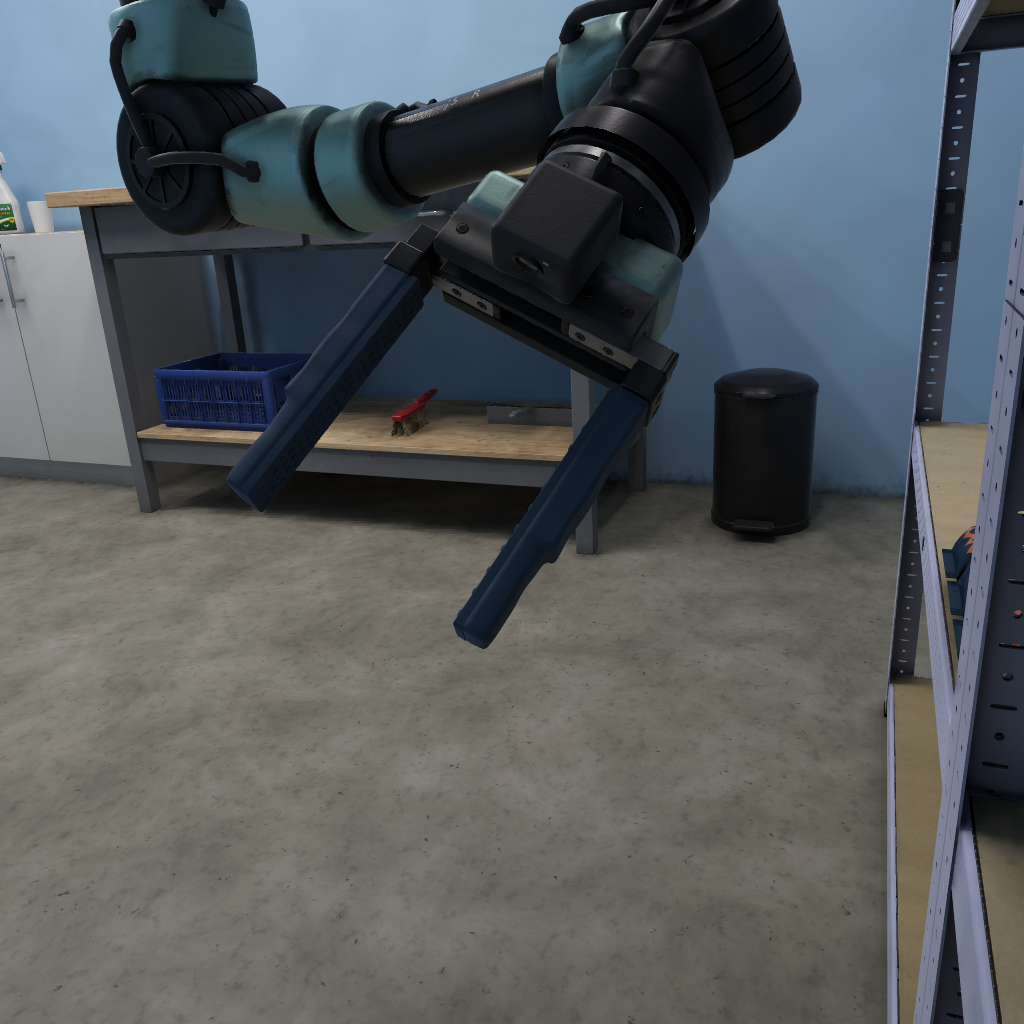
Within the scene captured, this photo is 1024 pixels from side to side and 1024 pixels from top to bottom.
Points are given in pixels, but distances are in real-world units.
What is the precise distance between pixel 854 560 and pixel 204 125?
1.84 metres

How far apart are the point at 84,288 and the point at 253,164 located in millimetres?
2535

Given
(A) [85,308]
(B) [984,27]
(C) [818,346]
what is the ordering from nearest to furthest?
(B) [984,27] → (C) [818,346] → (A) [85,308]

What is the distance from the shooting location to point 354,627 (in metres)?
1.83

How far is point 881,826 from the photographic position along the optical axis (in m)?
1.18

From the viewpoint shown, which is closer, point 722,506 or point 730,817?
point 730,817

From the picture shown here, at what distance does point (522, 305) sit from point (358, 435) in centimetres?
209.3

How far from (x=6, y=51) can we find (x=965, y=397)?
3216 mm

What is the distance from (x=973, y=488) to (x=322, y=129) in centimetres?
84.4

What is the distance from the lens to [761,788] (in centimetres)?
127.2

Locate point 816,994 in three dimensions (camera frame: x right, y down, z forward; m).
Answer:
(0.323, 0.512, 0.943)

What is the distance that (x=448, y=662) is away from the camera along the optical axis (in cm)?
167.2

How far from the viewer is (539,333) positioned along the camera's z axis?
334 mm

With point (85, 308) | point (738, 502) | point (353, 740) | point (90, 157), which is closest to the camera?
point (353, 740)

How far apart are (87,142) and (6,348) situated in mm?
759

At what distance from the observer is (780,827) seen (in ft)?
3.91

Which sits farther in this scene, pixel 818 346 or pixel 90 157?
pixel 90 157

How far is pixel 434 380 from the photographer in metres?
2.81

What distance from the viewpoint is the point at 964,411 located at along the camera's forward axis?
227.4 centimetres

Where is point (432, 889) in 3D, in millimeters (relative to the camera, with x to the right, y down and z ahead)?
(-100, 475, 1118)

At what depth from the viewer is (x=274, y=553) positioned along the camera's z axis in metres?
2.26

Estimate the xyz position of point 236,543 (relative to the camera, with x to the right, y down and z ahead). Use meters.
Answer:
(-0.728, 0.083, 2.347)

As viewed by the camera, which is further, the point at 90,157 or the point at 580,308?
the point at 90,157
